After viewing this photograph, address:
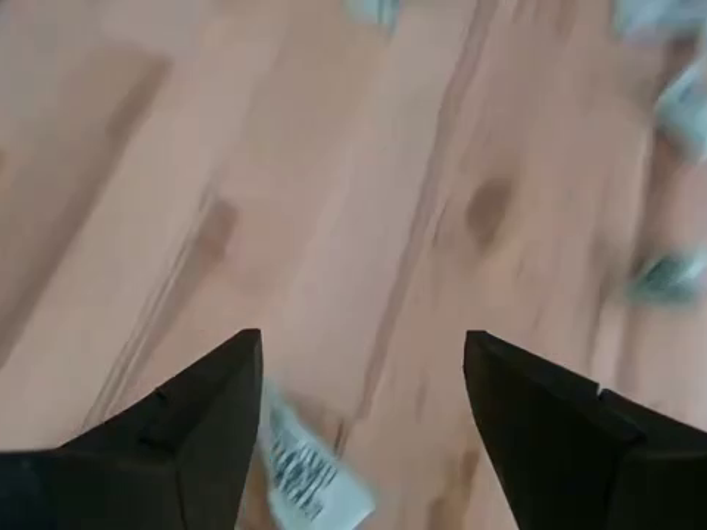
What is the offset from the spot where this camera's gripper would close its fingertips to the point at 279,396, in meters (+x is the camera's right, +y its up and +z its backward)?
(-0.031, -0.029, -0.064)

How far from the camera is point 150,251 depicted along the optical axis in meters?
0.186

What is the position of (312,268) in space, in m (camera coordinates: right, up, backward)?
(-0.016, -0.001, -0.191)

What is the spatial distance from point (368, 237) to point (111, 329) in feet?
0.350

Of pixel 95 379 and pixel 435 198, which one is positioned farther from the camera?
pixel 435 198

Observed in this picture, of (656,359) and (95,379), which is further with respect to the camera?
(656,359)

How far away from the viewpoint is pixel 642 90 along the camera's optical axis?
0.239 meters

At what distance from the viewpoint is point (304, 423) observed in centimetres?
17.2

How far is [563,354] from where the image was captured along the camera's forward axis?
0.192 meters

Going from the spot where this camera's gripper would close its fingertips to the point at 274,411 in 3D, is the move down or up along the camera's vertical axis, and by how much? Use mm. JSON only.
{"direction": "down", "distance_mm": 34}

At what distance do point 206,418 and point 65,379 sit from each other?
0.429 ft

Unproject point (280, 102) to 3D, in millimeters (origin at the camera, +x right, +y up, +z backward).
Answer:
(-33, 73, -214)

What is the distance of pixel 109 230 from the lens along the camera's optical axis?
7.34 inches

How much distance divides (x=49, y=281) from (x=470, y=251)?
169 millimetres

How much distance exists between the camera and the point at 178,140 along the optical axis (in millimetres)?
203

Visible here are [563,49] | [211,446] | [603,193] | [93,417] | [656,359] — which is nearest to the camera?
[211,446]

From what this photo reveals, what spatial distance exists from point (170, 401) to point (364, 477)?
0.385ft

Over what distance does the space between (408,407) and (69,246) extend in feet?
0.479

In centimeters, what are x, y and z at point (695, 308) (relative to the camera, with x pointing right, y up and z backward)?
(14.1, -1.8, -20.5)

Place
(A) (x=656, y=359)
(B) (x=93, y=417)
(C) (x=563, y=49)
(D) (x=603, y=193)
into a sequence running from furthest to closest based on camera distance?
(C) (x=563, y=49), (D) (x=603, y=193), (A) (x=656, y=359), (B) (x=93, y=417)

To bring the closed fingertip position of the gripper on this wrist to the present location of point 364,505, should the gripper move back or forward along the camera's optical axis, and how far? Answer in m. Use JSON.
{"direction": "forward", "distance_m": 0.055}

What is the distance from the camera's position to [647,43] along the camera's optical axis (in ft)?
0.817

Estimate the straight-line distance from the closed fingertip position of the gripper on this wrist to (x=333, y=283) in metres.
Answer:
0.082

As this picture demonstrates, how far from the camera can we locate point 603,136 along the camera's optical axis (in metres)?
0.227

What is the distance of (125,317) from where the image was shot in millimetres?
177

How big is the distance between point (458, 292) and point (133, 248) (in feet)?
0.432

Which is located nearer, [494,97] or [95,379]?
[95,379]
